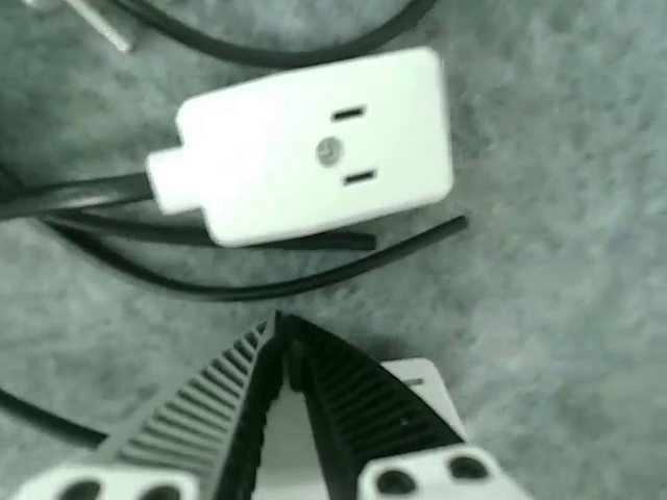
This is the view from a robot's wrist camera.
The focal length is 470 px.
how far away is point (158, 32) from the camera in this shot
Answer in centimeters. Roughly is fine. Answer in a sentence.
The camera's distance to point (158, 32) comes out to 10 centimetres.

The white outlet socket located at (313, 146) and point (614, 140): which of them is farther from the lens? Answer in a sentence.
Measured from the camera, the farther of the white outlet socket located at (313, 146) and point (614, 140) is point (614, 140).

How far from the camera would you say point (476, 104) is, in centimeters? Roughly is fine. Answer in a sentence.
The distance from the camera to point (476, 104) is 11 centimetres.

Along the viewing direction, how far away is point (145, 39), in centimeters? Roughly is fine. Answer in a sentence.
In this image, the depth of point (145, 39) is roughly 10 centimetres.

distance camera point (109, 271)
Answer in centimeters. Roughly is fine. Answer in a sentence.
The camera is separated from point (109, 271) by 11 centimetres.

From where the camera sits, does point (552, 480) lie nearer than point (3, 80)?
Nope.

